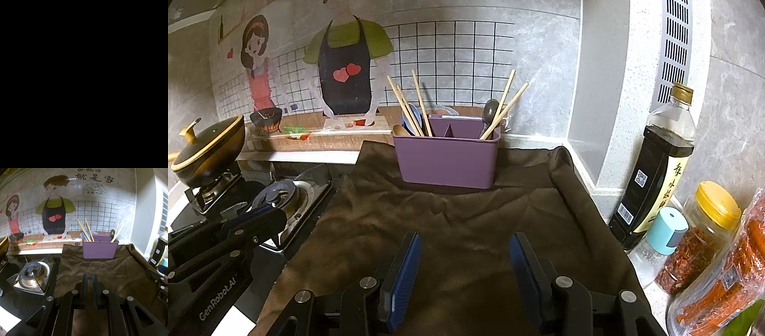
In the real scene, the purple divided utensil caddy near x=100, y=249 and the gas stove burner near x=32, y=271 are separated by 344mm, point to point.
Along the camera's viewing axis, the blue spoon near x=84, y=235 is 424mm out.
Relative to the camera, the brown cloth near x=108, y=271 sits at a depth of 345mm.
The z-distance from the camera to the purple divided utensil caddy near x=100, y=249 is 400mm.
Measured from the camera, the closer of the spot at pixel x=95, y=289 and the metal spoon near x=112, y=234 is the spot at pixel x=95, y=289.
